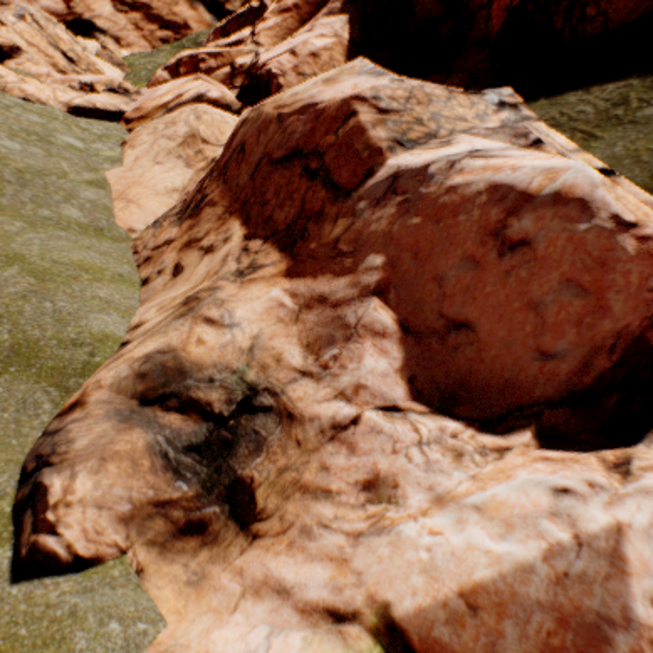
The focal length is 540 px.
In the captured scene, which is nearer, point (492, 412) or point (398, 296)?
point (492, 412)

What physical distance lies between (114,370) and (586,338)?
7048mm

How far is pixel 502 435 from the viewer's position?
7.12 meters

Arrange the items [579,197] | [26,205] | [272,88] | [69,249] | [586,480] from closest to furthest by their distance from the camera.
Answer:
[586,480] → [579,197] → [69,249] → [26,205] → [272,88]

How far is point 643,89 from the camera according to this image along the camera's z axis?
18.3m

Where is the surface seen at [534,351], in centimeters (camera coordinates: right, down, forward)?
(268, 27, 745)

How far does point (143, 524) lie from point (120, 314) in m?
4.88

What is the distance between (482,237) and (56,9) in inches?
1812

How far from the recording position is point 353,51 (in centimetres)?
2441

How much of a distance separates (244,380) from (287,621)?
11.5 ft

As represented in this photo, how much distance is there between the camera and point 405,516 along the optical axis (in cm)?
683

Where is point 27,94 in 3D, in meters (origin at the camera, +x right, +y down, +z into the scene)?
(-12.59, -9.78, 20.51)

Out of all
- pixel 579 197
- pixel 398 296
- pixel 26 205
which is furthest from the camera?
pixel 26 205

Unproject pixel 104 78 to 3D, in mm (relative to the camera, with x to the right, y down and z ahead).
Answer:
(-11324, -12731, 25188)

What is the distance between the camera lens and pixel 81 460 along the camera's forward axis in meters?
7.29

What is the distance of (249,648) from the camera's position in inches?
230

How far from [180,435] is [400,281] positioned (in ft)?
13.7

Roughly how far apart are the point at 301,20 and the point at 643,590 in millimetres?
29939

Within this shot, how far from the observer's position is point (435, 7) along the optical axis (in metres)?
25.5

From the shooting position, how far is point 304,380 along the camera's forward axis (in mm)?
8521

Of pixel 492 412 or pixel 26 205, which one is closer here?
pixel 492 412

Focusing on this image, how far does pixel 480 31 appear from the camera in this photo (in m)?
23.9

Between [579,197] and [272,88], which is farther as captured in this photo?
[272,88]
